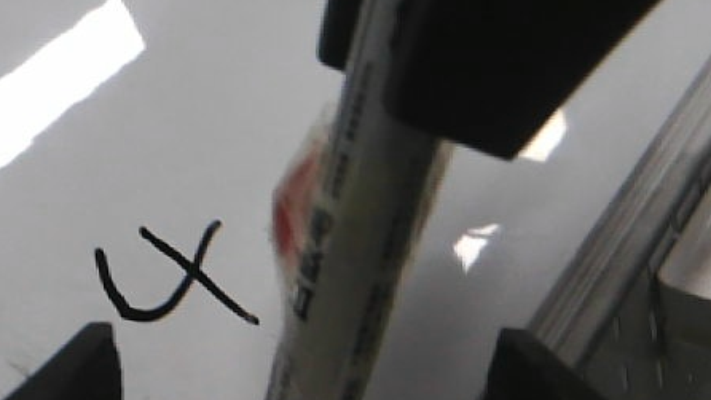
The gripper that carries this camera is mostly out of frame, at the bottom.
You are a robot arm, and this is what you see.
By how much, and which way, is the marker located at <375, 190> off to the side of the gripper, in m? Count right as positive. 0.011
